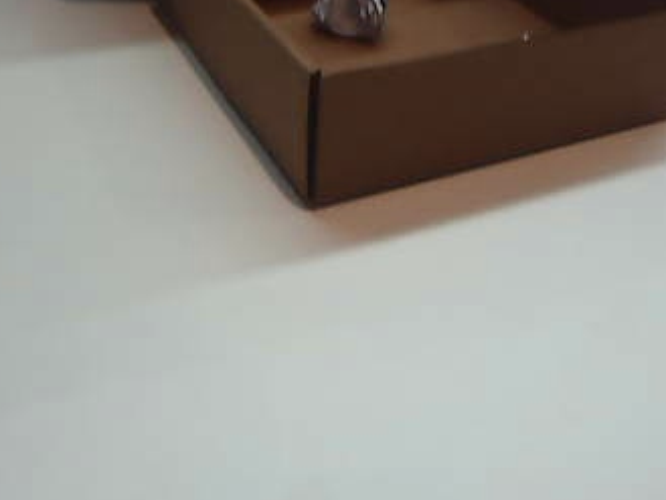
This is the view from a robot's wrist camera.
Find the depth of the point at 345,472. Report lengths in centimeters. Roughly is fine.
28 cm

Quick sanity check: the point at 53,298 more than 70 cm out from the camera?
no

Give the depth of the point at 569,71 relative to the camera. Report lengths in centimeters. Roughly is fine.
40 cm

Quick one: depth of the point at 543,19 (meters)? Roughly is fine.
0.52 m

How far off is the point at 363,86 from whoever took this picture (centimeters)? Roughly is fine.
35 cm

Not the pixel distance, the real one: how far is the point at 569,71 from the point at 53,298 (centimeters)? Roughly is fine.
23 cm

